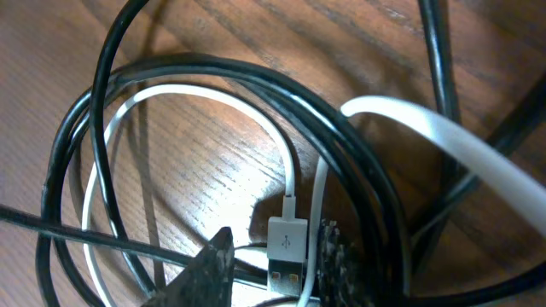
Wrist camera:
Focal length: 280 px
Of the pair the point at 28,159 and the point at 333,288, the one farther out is the point at 28,159.
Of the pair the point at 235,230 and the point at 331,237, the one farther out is the point at 235,230.
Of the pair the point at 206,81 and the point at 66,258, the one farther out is the point at 66,258.
